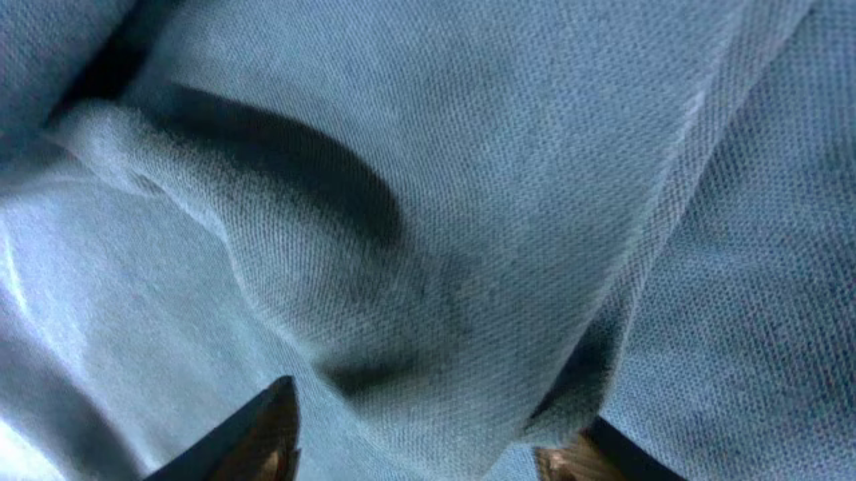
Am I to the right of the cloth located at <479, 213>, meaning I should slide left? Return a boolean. false
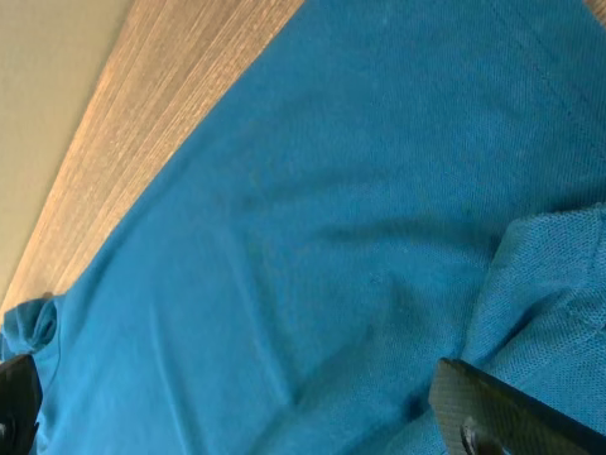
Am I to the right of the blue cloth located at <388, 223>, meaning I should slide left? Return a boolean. false
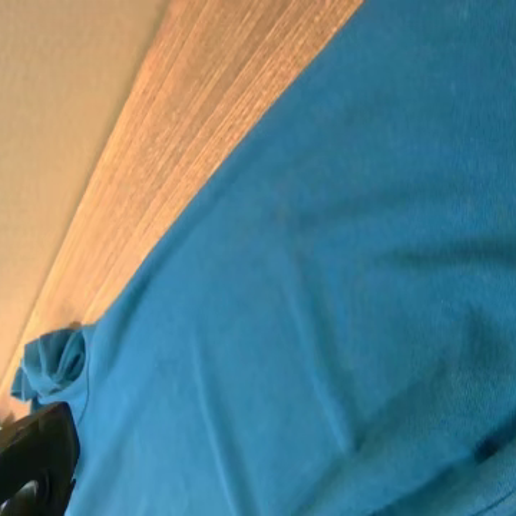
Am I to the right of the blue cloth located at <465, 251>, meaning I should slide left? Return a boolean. false
